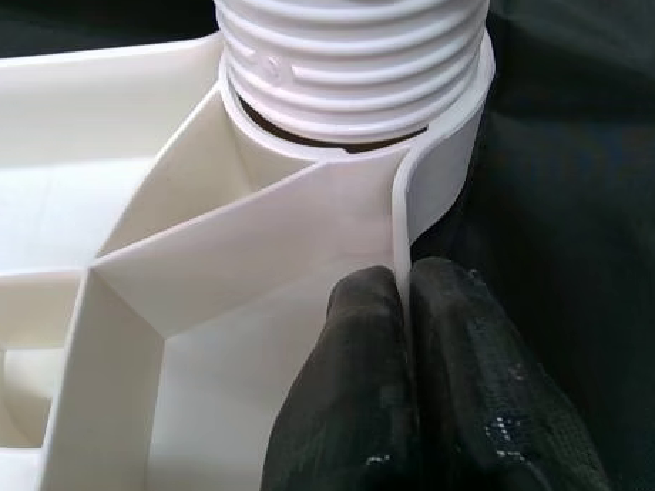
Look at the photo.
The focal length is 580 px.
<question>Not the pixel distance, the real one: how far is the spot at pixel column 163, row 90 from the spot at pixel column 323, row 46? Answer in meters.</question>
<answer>0.059 meters</answer>
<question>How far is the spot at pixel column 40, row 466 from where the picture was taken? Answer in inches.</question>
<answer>4.1 inches</answer>
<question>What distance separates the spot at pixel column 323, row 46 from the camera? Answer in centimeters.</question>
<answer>9.9 centimeters</answer>
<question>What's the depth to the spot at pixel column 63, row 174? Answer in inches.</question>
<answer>7.3 inches</answer>
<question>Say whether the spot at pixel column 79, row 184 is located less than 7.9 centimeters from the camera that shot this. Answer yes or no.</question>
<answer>no</answer>
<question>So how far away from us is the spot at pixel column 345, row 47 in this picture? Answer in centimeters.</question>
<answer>10.1 centimeters</answer>
